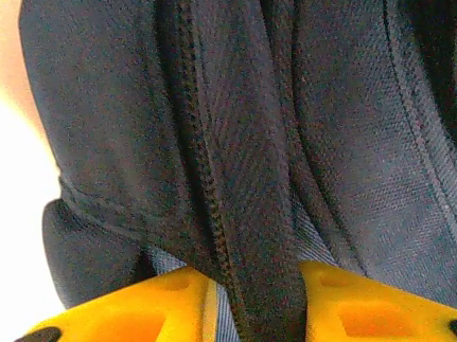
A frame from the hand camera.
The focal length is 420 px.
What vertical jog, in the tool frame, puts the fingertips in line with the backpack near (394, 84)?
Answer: Up 3.9 cm
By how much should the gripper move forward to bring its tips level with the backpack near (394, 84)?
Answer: About 2.0 cm
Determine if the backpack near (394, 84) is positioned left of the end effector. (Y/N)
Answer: N
